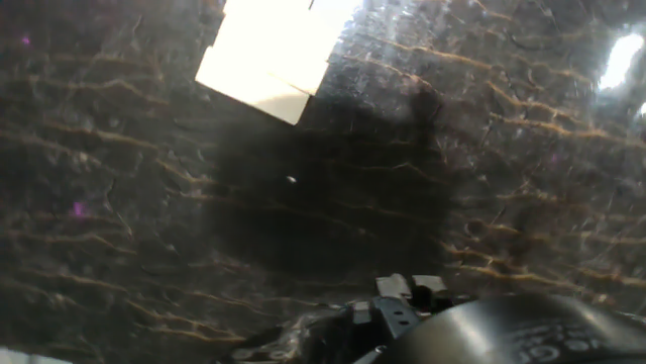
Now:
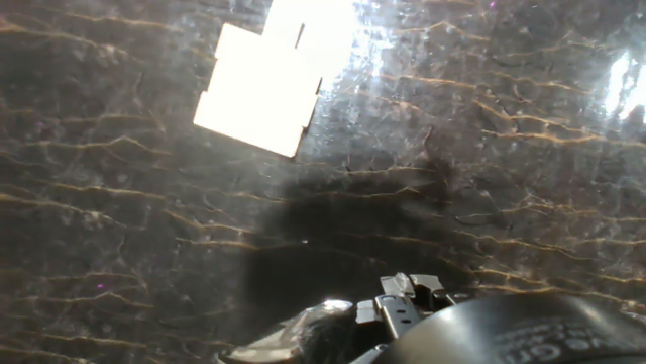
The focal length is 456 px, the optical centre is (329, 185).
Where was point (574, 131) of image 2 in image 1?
[581, 124]
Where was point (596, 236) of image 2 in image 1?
[582, 230]
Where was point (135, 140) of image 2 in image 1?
[130, 85]
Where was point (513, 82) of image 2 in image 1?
[528, 66]
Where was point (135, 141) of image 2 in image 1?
[130, 86]
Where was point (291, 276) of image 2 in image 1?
[279, 238]
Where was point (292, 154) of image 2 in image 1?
[295, 122]
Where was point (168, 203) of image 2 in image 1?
[160, 153]
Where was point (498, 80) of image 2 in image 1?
[513, 62]
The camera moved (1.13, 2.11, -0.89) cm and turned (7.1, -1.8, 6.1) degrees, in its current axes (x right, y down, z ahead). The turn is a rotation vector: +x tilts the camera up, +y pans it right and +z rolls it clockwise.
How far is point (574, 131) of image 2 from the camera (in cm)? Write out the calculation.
Same point in image 1: (581, 124)
Lens distortion: small
Corrected for the turn = (581, 124) rotated by (-7.1, 1.8, -6.1) degrees = (592, 153)
Shift in y = 153 - 131 = 22 px
Pixels from centre = 153 - 185 = -32 px
Depth = (focal length · move down - pixels from centre · move ahead) / shift = (456 · 2.11 - (-32) · (-0.89)) / 22 = (962.16 - 28.48) / 22 = 933.68 / 22 = 42.4 cm
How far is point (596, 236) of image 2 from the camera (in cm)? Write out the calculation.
Same point in image 1: (582, 230)
Lens distortion: small
Corrected for the turn = (582, 230) rotated by (-7.1, 1.8, -6.1) degrees = (612, 260)
Shift in y = 260 - 236 = 24 px
Pixels from centre = 260 - 185 = 75 px
Depth = (focal length · move down - pixels from centre · move ahead) / shift = (456 · 2.11 - 75 · (-0.89)) / 24 = (962.16 - (-66.75)) / 24 = 1028.91 / 24 = 42.9 cm
